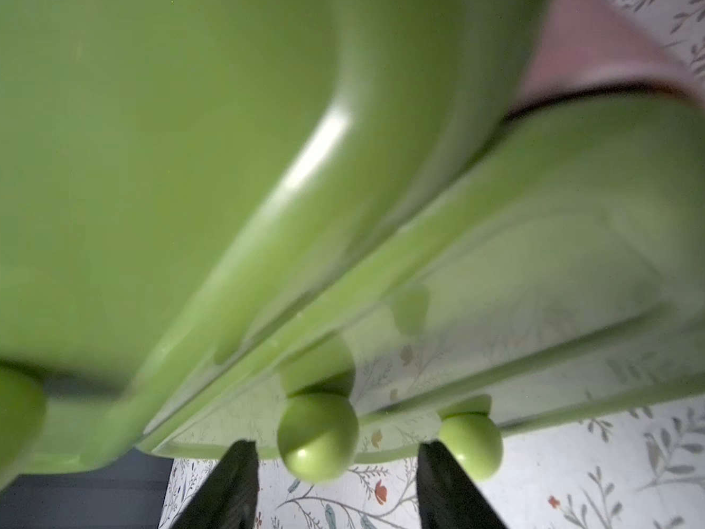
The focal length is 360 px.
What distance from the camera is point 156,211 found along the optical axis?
4.2 cm

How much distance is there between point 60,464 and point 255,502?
77 mm

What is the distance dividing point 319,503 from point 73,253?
28.1 cm

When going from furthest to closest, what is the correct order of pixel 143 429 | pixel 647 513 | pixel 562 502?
pixel 562 502 > pixel 647 513 > pixel 143 429

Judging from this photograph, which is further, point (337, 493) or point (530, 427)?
point (337, 493)

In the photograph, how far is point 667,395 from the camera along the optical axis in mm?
121

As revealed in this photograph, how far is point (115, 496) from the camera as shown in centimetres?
55.0

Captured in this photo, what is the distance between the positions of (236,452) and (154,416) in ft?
0.078

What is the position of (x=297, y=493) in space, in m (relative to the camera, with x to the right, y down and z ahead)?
(-0.046, 0.174, 0.293)

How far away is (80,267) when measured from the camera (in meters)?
0.046

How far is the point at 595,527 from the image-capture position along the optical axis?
0.141 meters

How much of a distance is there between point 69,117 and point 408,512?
0.767ft

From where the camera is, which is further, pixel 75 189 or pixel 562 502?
pixel 562 502

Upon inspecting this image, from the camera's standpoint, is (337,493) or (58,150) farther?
(337,493)

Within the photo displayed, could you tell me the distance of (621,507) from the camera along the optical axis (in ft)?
0.449

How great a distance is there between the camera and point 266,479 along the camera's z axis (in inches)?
13.27

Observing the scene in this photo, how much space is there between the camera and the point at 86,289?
5.0 cm

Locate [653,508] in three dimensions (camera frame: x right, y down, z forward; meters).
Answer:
(0.106, 0.080, 0.130)

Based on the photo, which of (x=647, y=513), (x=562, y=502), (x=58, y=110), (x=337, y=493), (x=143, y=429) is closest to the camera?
(x=58, y=110)

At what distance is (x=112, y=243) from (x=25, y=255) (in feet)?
0.039

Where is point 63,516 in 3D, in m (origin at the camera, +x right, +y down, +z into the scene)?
(-0.421, 0.340, 0.508)

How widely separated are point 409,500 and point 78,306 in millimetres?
211

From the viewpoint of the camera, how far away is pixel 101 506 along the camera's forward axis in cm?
53.6
